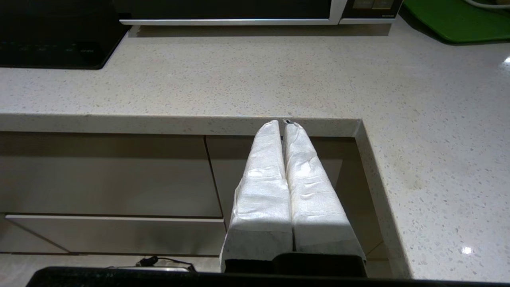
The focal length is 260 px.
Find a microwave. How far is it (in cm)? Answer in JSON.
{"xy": [140, 12], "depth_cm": 43.1}
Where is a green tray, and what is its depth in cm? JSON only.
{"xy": [463, 23], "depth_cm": 46.3}
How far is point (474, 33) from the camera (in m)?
0.45
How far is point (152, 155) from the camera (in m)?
0.43
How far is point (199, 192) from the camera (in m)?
0.53
